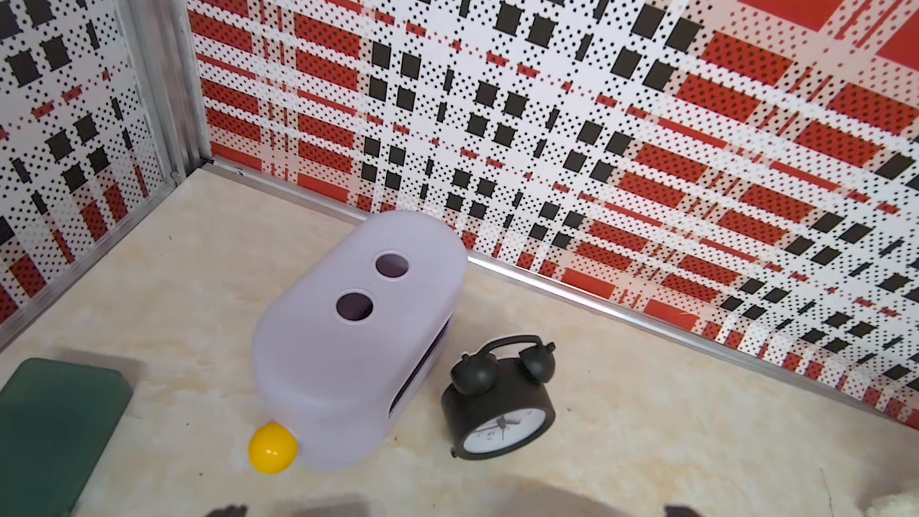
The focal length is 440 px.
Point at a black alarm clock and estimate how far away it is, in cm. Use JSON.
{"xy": [494, 400], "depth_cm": 32.4}
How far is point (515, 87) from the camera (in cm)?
42.1
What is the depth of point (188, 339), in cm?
38.0
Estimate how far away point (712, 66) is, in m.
0.369
